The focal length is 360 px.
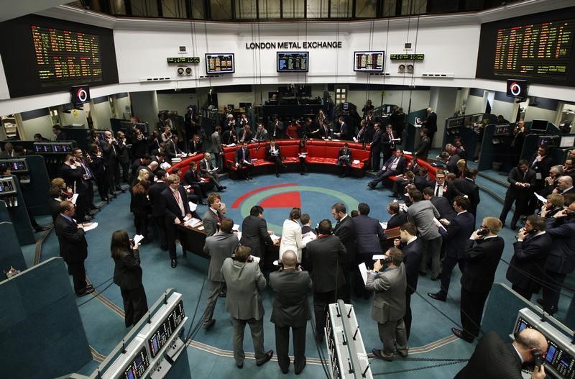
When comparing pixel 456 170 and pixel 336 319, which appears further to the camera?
pixel 456 170

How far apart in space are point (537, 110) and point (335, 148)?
26.3ft

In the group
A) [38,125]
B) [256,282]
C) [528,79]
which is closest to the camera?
[256,282]

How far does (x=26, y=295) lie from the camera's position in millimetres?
3910

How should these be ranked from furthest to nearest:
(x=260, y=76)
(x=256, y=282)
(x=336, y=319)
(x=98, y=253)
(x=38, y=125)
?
1. (x=260, y=76)
2. (x=38, y=125)
3. (x=98, y=253)
4. (x=256, y=282)
5. (x=336, y=319)

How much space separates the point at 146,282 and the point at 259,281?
320cm

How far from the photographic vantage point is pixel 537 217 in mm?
4730

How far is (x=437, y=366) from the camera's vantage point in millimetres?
4316

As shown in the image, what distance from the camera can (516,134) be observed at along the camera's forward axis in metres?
11.1

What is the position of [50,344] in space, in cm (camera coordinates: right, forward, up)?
(-279, 419, -182)

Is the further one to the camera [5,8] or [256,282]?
[5,8]

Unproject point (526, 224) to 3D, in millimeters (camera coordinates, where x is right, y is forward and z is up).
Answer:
(3243, 4824, -478)

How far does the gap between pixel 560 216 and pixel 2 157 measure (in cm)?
1123

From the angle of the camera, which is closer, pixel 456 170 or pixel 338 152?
pixel 456 170

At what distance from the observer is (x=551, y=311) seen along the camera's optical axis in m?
5.26

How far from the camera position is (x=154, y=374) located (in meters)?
3.05

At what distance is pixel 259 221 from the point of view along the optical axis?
5504 millimetres

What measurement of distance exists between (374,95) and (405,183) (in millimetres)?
11834

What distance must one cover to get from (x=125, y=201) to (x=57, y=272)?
6327mm

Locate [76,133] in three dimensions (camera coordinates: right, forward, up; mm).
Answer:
(-6769, 11406, 1799)

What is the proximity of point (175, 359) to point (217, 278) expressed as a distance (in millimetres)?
1721

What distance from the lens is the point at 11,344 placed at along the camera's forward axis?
3814mm

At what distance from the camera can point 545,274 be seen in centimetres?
491
